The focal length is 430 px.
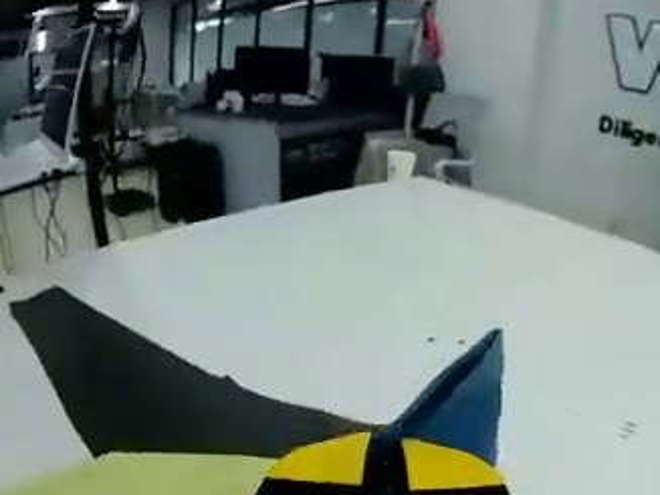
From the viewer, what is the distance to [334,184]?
101.25 inches

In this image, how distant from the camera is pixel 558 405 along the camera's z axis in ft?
1.118

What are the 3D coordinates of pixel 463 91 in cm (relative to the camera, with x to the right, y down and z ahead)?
(80.1, -96.0, 241.1)

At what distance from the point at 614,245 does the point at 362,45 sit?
362.1 cm

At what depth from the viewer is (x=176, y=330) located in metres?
0.443

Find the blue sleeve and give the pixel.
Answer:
(461, 384)

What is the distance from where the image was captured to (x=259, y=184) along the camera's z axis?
241.1 centimetres

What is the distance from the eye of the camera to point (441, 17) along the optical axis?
93.93 inches

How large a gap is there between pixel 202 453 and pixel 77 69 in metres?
0.640

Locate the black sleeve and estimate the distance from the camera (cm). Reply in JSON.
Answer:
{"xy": [144, 384], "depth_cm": 35.6}

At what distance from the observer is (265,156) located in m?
2.305

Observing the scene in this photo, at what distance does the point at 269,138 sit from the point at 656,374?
2.126 metres

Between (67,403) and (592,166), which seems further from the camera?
(592,166)

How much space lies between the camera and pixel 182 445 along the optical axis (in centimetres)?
29.5

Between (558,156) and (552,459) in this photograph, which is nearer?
(552,459)

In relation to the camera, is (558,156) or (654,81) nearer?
(654,81)

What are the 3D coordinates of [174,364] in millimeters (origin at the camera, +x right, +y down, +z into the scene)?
(-153, 113, 387)

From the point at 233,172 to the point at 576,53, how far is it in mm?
2211

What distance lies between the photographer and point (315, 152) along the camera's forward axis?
238.8 cm
